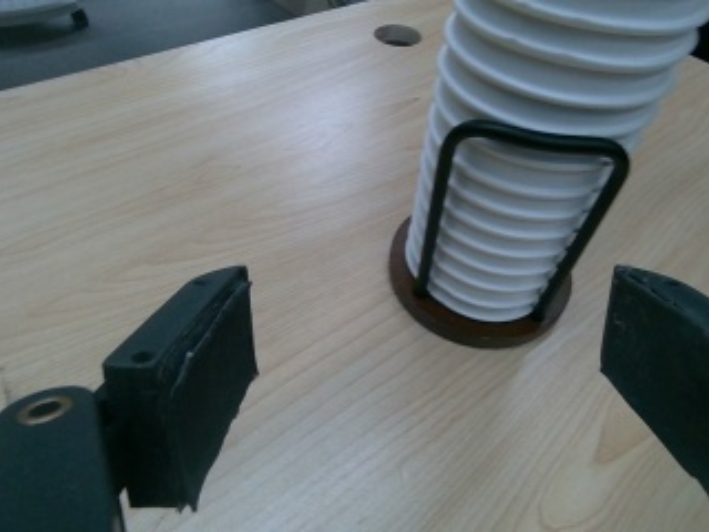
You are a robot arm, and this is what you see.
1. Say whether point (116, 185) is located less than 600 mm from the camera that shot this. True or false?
True
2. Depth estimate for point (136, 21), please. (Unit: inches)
Its depth is about 66.3 in.
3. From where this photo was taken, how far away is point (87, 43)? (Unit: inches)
61.9 in.
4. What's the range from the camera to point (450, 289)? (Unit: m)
0.245 m from the camera.
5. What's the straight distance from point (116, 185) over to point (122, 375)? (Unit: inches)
They're about 11.8 in apart.
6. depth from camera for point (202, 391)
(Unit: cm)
Close to 7.6 cm.
